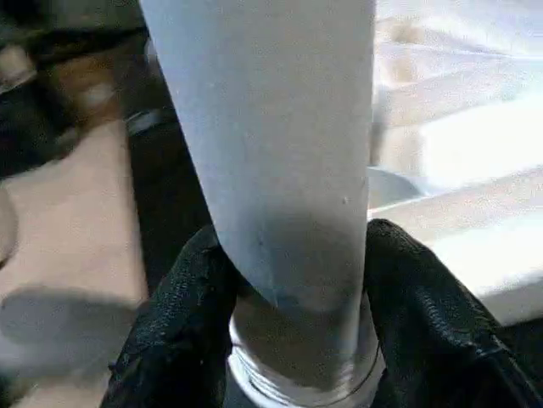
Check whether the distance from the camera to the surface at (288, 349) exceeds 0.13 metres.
No.
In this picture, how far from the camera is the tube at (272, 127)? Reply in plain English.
That's 0.055 metres.
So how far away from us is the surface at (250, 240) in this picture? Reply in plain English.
Around 0.072 metres.
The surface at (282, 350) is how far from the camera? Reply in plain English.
Somewhere near 0.096 metres.
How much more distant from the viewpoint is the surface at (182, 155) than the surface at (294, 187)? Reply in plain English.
Roughly 0.235 metres.
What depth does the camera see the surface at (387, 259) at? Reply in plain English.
Somewhere near 0.082 metres.
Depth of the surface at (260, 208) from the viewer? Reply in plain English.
Looks like 0.066 metres.
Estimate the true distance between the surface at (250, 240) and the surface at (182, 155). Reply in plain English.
I get 0.242 metres.
